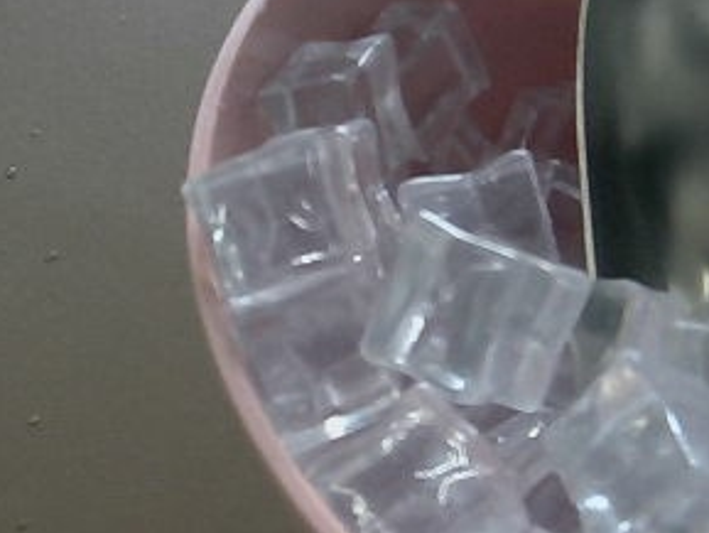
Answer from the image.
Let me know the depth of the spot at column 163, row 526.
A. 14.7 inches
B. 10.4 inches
B.
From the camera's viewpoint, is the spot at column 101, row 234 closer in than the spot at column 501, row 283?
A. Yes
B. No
B.
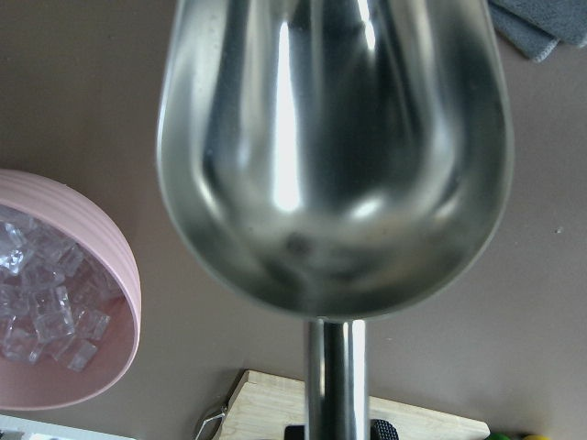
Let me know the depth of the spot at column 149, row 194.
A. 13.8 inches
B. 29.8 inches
A.
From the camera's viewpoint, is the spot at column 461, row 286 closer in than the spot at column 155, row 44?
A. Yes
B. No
B.
